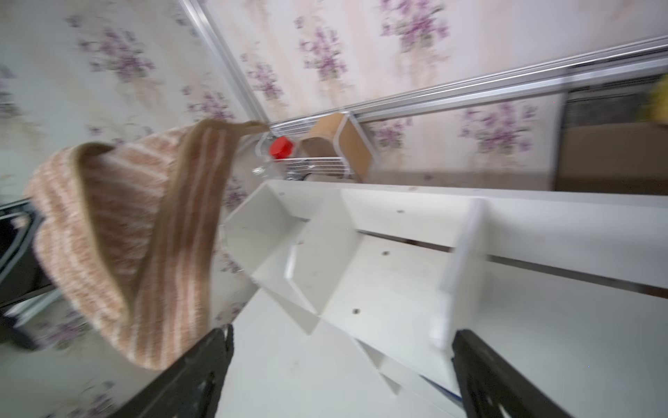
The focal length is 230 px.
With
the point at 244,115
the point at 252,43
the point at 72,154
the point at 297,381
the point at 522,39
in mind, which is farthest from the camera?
the point at 244,115

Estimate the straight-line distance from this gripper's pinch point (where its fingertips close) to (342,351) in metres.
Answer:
0.516

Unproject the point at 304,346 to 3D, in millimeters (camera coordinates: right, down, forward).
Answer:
(-77, 323, 587)

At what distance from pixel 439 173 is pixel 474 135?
112 millimetres

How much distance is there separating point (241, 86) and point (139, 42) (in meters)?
0.234

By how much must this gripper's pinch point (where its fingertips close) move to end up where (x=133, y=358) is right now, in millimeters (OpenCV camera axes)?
(-159, 59, 87)

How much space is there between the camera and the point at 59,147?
1.532 feet

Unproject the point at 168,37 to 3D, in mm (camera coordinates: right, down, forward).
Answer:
(-413, -393, 578)

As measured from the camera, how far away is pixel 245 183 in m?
0.782

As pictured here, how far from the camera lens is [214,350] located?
0.087 metres

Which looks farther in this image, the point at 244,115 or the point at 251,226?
the point at 244,115

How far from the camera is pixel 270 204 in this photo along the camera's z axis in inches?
18.70

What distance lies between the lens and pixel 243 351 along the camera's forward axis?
25.58 inches

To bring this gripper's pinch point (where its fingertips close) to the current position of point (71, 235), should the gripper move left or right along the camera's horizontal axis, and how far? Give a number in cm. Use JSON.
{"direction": "left", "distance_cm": 18.4}

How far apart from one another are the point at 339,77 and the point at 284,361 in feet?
2.124

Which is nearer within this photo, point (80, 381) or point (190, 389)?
point (190, 389)

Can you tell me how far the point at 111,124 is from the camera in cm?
52.1

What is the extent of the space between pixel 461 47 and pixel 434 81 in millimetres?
63

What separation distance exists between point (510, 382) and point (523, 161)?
0.484 meters

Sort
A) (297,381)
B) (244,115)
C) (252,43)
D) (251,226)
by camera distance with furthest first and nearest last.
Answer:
(244,115) > (252,43) > (297,381) > (251,226)

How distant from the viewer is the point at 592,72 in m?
0.276

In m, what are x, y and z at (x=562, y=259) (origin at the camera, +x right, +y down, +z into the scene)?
(0.221, 0.047, 0.228)

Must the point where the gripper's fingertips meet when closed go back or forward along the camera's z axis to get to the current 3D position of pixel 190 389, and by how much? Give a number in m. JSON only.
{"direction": "back", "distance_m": 0.021}

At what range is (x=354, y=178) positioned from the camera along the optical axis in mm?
534

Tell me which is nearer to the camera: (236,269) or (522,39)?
(522,39)

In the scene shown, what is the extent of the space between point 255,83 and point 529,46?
63.1 centimetres

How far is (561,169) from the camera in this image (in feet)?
1.015
